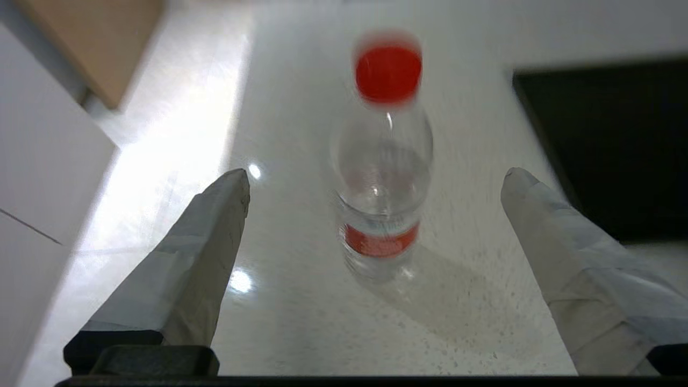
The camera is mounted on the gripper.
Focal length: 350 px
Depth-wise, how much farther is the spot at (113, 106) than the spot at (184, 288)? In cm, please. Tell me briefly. Just about 177.3 centimetres.
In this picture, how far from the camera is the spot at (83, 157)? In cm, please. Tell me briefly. I'd estimate 147.0 centimetres.
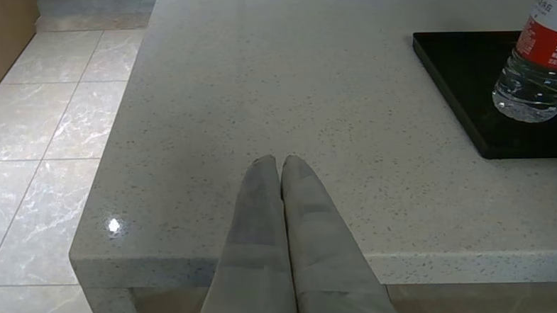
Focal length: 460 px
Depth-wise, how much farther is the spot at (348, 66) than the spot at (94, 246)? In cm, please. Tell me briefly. Just about 25.2 centimetres.
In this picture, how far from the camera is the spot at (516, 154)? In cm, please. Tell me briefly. I'd estimate 47.0 centimetres.
